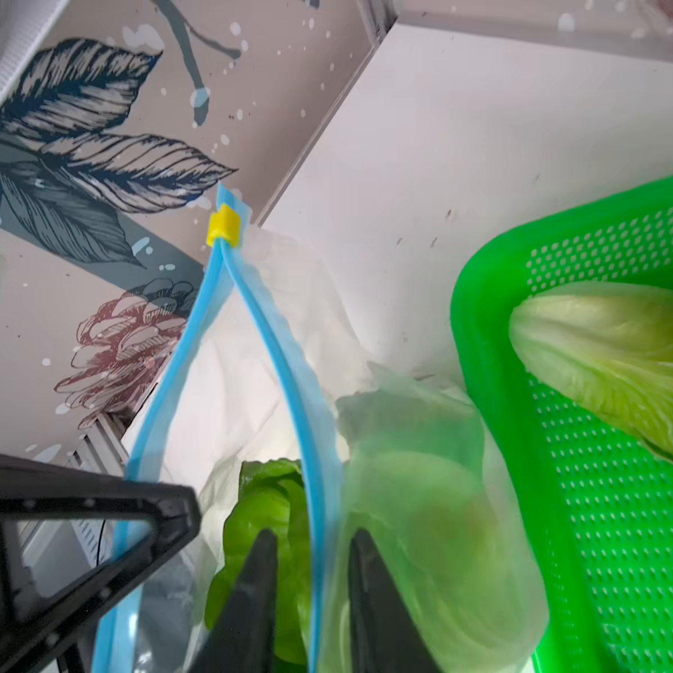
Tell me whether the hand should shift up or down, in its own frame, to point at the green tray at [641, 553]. down
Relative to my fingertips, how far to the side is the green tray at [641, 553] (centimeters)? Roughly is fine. 25 to the right
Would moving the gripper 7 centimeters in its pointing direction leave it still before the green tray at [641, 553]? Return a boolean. true
